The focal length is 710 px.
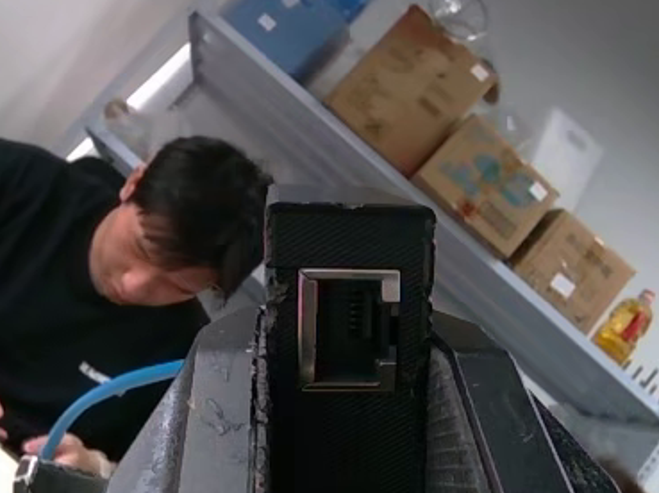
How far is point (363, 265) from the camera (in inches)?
3.53

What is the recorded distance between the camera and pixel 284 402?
0.283 feet

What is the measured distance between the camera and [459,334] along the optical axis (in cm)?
9.0

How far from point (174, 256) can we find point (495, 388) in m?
0.832

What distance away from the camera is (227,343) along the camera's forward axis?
0.276 ft

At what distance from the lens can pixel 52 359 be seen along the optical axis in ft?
3.127

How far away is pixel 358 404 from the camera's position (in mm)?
87

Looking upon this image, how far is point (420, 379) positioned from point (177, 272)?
82.9cm

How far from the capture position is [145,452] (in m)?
0.068

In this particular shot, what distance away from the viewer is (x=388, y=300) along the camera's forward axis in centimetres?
8.9

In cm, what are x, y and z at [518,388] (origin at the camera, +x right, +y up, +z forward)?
(2.0, -1.6, 7.9)

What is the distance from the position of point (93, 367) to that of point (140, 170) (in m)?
0.290

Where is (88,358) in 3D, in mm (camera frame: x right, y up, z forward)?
(-343, -159, 976)

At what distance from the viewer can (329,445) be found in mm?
87

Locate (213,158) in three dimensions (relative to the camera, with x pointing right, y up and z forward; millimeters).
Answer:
(-150, 114, 910)

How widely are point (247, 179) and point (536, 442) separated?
861 mm

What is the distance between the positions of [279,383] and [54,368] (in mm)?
960
